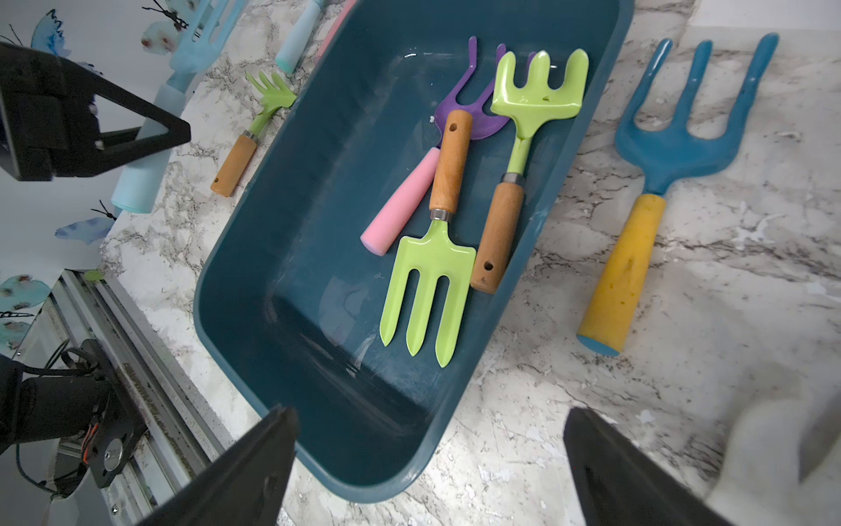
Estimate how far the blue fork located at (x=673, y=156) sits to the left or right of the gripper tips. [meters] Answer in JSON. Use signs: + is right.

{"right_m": 0.168}

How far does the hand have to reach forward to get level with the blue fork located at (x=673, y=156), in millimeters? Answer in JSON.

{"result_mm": 147}

